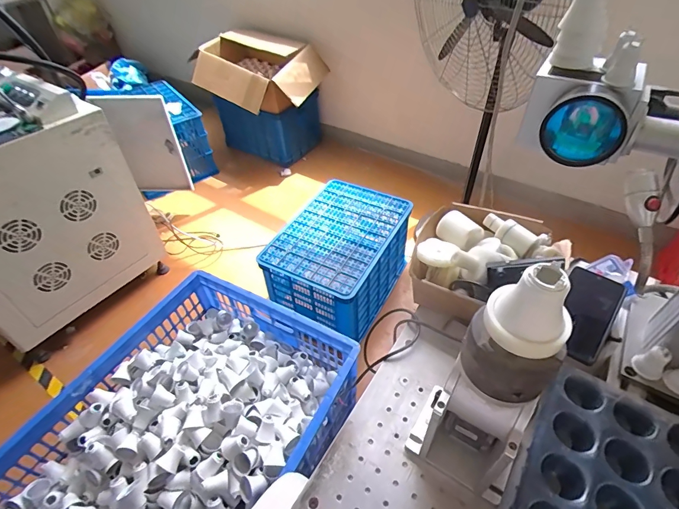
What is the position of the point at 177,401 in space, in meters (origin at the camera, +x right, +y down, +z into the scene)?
(-0.419, 0.380, 0.968)

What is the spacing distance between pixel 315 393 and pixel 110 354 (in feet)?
1.946

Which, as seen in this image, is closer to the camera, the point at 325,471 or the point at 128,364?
the point at 325,471

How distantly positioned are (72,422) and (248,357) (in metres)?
0.483

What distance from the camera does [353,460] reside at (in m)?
0.478

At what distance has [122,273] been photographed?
169.4 centimetres

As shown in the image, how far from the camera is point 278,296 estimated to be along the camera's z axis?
4.971 ft

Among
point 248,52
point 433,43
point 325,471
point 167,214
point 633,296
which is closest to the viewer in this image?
point 325,471

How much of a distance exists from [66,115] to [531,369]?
5.022ft

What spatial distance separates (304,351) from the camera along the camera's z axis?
3.981 ft

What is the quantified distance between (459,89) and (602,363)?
4.191 ft

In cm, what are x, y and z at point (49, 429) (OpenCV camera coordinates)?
(-75.3, 45.4, 97.1)

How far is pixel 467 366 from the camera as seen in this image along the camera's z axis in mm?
349

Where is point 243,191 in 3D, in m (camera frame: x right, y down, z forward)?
(-0.629, -0.411, 2.453)

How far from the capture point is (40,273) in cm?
140.2

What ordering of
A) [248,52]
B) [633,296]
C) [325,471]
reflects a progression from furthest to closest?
[248,52], [633,296], [325,471]

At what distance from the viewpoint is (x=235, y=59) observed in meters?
2.557

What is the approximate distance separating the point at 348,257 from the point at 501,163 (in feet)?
2.710

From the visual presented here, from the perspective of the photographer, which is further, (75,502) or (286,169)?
(286,169)

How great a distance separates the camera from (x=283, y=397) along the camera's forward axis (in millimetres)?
1052

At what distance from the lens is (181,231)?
2056 mm

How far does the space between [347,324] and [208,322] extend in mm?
492

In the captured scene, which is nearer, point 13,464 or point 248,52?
point 13,464
